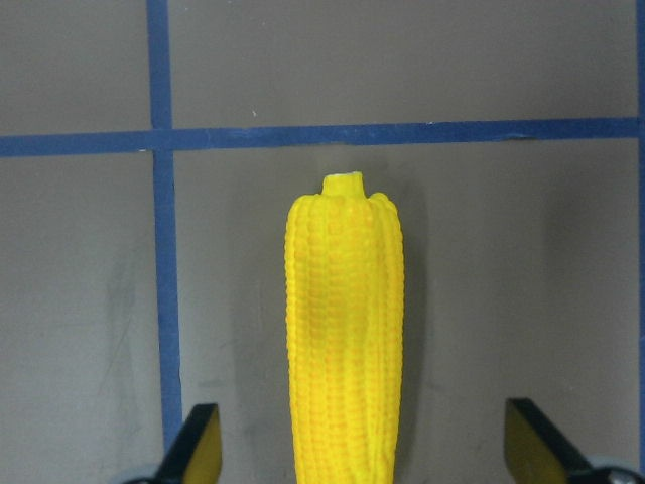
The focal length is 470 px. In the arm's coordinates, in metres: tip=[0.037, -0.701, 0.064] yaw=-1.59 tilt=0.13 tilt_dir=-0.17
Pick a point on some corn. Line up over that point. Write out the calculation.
Corn: at (344, 241)
Spot straight below the gripper: (353, 389)
Offset right in the picture ~ -0.003 m
Offset up in the picture ~ 0.060 m
Picture right, in the arm's axes = (cos(yaw), sin(yaw)) = (cos(-1.59), sin(-1.59)) = (-0.019, -1.000)
Picture up, in the arm's axes = (-sin(yaw), cos(yaw)) = (1.000, -0.019)
Move = offset right * picture right + offset up * picture up = -0.003 * (-0.019, -1.000) + 0.060 * (1.000, -0.019) = (0.060, 0.002) m
New position = tip + move = (0.037, -0.701) + (0.060, 0.002) = (0.097, -0.699) m
Length of the move = sqrt(0.060**2 + 0.002**2) = 0.060 m
Lined up before the move (within 0.02 m)? 0.060 >= 0.02, so no
